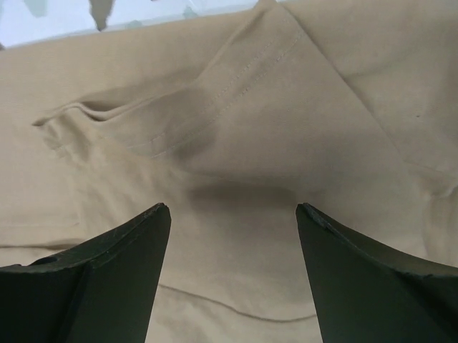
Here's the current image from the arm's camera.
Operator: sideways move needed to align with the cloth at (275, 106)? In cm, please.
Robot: right: 2.3 cm
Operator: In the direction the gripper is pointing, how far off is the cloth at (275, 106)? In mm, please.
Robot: 40 mm
